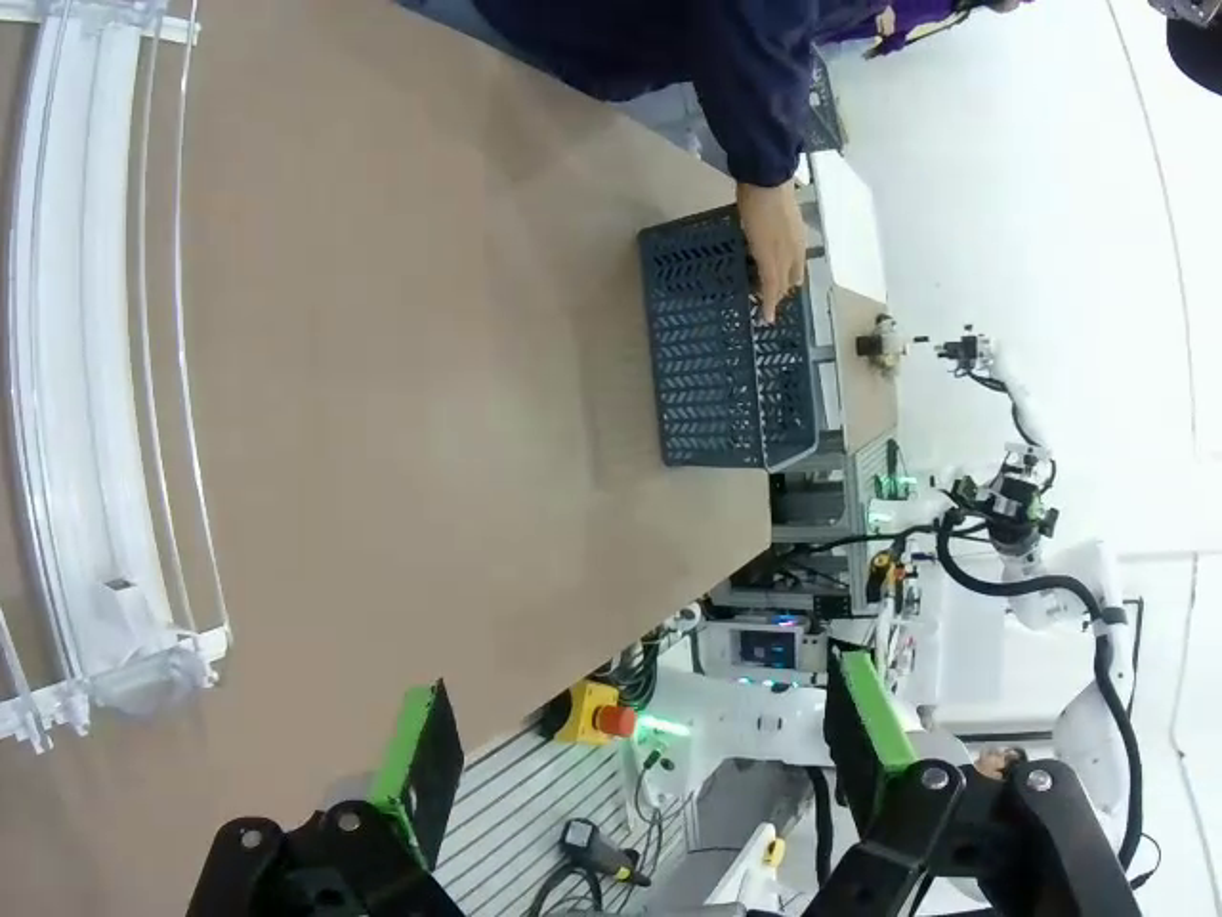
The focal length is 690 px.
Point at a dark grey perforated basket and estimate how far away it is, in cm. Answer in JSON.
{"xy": [736, 381], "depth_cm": 73.7}
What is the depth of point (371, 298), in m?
0.435
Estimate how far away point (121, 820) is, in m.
0.267
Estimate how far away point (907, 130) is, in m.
3.812
